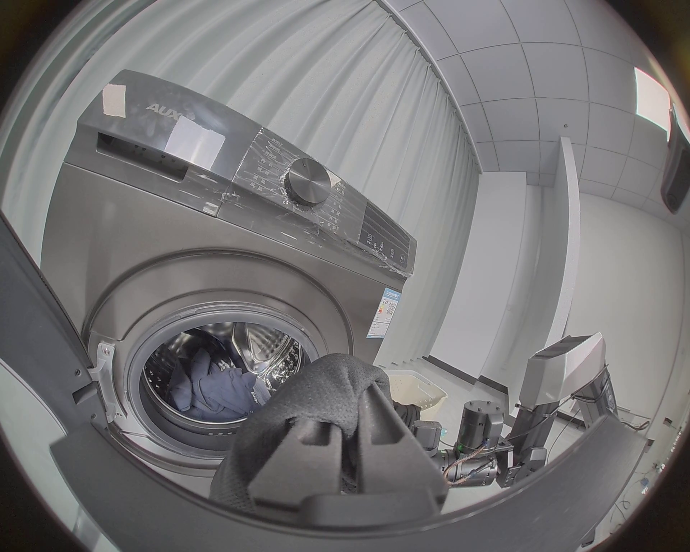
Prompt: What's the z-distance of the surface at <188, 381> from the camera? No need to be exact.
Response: 32cm.

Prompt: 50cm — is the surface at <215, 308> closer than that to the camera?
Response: Yes.

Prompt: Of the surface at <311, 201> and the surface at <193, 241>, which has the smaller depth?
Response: The surface at <193, 241>.

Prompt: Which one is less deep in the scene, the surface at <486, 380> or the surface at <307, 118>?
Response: The surface at <307, 118>.

